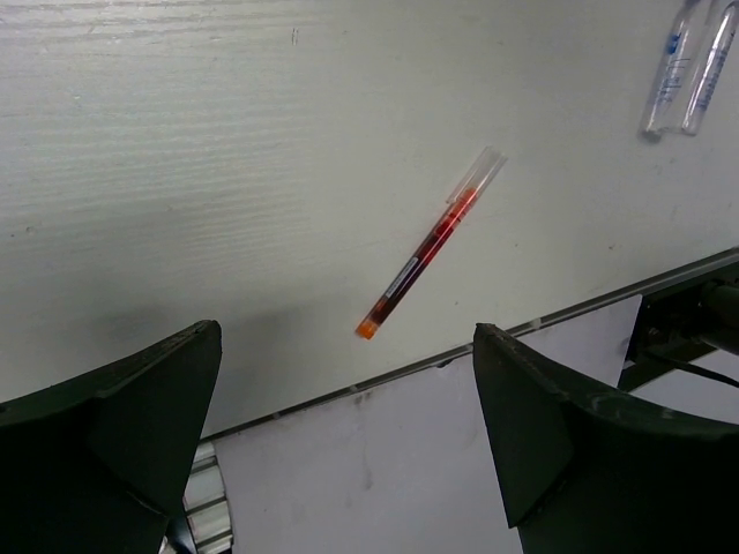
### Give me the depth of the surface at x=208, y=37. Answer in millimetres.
192mm.

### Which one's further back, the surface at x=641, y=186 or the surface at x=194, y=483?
The surface at x=641, y=186.

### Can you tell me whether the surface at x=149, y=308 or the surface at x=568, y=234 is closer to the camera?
The surface at x=149, y=308.

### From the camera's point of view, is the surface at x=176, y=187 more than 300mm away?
No.

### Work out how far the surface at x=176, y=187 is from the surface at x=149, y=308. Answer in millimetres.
60mm.

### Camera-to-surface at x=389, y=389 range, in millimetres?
306mm.

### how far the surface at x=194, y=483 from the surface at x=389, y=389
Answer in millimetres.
132mm.

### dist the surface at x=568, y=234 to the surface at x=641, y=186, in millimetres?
83mm.

